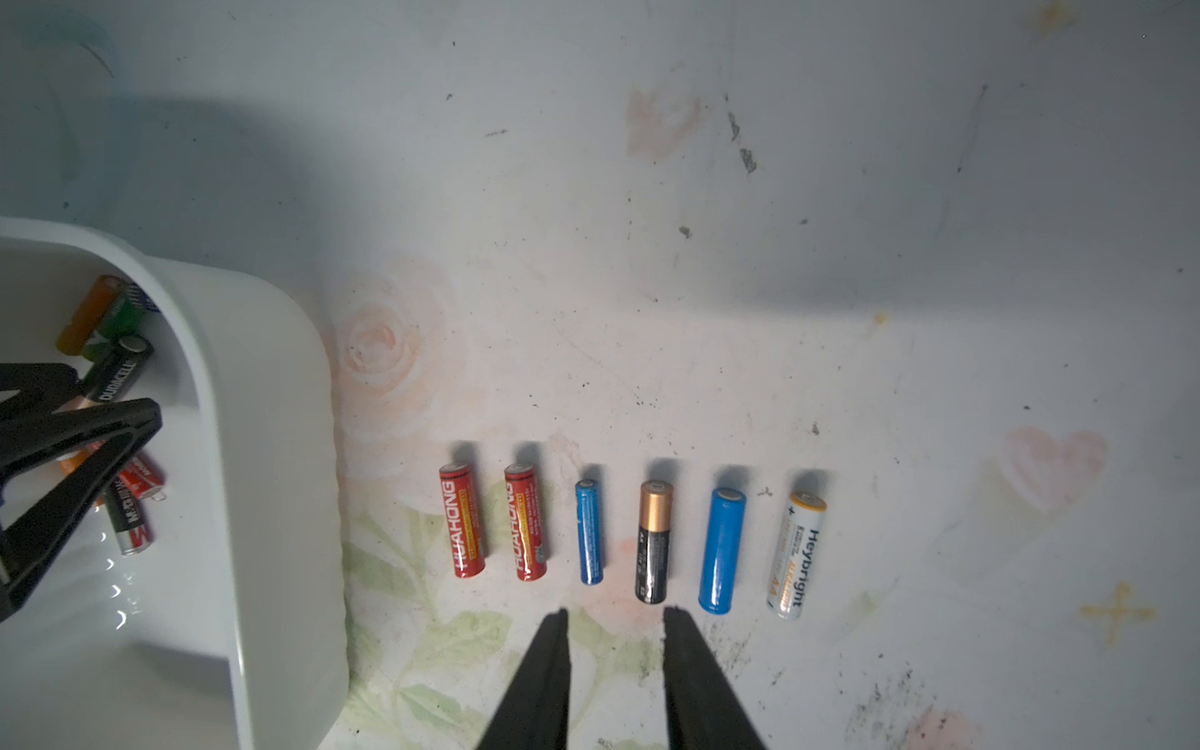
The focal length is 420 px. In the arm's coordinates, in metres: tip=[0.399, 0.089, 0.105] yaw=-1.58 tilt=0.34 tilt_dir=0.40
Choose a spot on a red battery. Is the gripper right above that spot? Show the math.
Red battery: at (519, 475)
Where the gripper would land: (632, 473)
Error right in the image ~ -0.048 m
Error up in the image ~ 0.001 m
Image right, in the arm's axes = (cos(yaw), sin(yaw)) = (cos(-1.58), sin(-1.58)) = (-0.009, -1.000)
Image up, in the arm's axes = (-sin(yaw), cos(yaw)) = (1.000, -0.009)
Move = error right * image right + error up * image up = -0.048 * (-0.009, -1.000) + 0.001 * (1.000, -0.009) = (0.001, 0.048) m
Goal = tip + move = (0.399, 0.089) + (0.001, 0.048) = (0.400, 0.137) m
Length of the move = sqrt(0.001**2 + 0.048**2) = 0.048 m
Lined up (within 0.02 m)? 0.048 >= 0.02, so no
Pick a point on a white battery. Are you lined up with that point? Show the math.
White battery: at (806, 509)
Where the gripper would land: (632, 473)
Error right in the image ~ 0.069 m
Error up in the image ~ -0.005 m
Image right, in the arm's axes = (cos(yaw), sin(yaw)) = (cos(-1.58), sin(-1.58)) = (-0.009, -1.000)
Image up, in the arm's axes = (-sin(yaw), cos(yaw)) = (1.000, -0.009)
Move = error right * image right + error up * image up = 0.069 * (-0.009, -1.000) + (-0.005) * (1.000, -0.009) = (-0.006, -0.069) m
Goal = tip + move = (0.399, 0.089) + (-0.006, -0.069) = (0.393, 0.020) m
Length of the move = sqrt((-0.006)**2 + (-0.069)**2) = 0.069 m
Lined up (within 0.02 m)? 0.069 >= 0.02, so no
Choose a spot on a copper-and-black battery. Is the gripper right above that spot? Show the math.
Copper-and-black battery: at (656, 490)
Where the gripper would land: (632, 473)
Error right in the image ~ 0.011 m
Error up in the image ~ -0.003 m
Image right, in the arm's axes = (cos(yaw), sin(yaw)) = (cos(-1.58), sin(-1.58)) = (-0.009, -1.000)
Image up, in the arm's axes = (-sin(yaw), cos(yaw)) = (1.000, -0.009)
Move = error right * image right + error up * image up = 0.011 * (-0.009, -1.000) + (-0.003) * (1.000, -0.009) = (-0.003, -0.011) m
Goal = tip + move = (0.399, 0.089) + (-0.003, -0.011) = (0.396, 0.078) m
Length of the move = sqrt((-0.003)**2 + (-0.011)**2) = 0.011 m
Lined up (within 0.02 m)? 0.011 < 0.02, so yes
